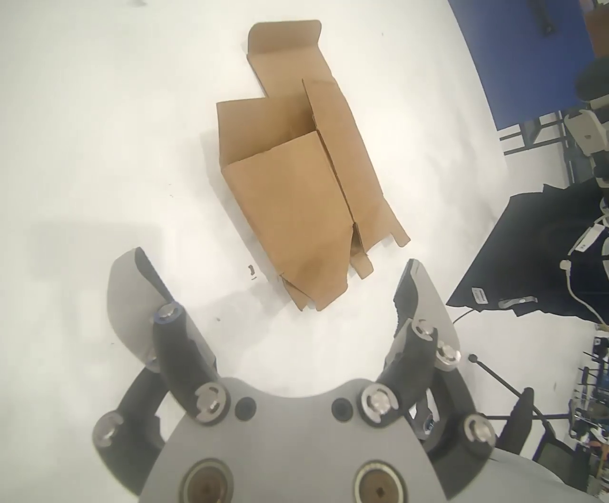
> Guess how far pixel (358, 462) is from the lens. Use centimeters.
It's 4.7 centimeters away.
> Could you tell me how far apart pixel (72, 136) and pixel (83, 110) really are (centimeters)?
I'd say 1.8 centimeters.
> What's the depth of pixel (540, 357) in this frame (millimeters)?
2379 millimeters, roughly.
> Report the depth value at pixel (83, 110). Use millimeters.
130 millimeters.
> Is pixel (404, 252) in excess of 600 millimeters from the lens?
No.
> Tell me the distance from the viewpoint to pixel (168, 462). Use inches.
Close to 1.9 inches.
